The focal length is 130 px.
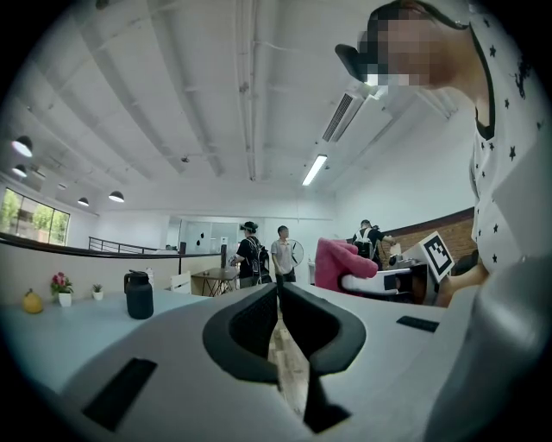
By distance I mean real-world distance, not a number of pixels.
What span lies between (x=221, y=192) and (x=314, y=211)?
10.161 ft

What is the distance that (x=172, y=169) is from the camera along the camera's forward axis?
3473 millimetres

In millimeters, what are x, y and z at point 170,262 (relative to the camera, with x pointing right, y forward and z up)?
(-1131, 1125, -459)

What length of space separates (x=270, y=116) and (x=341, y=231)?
3736mm

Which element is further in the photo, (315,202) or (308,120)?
(315,202)

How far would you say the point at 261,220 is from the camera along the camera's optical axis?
13.015ft

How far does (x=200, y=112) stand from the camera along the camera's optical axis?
192.7 cm

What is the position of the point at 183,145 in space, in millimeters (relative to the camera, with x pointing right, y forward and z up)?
(-2445, 2719, 1932)

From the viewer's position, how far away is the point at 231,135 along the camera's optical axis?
2.580 m

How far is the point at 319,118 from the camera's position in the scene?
2080 mm

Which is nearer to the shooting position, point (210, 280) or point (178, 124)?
point (210, 280)

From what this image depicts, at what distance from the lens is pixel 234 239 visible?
5363 millimetres

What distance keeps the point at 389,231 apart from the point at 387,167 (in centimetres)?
142.6

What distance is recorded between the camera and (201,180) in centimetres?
391.5

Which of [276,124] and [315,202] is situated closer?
[276,124]

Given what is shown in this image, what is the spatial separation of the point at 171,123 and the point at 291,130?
105.78 inches

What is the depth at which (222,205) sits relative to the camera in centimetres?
384.8

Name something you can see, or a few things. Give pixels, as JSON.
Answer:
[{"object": "dark cylindrical kettle", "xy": [139, 296]}]
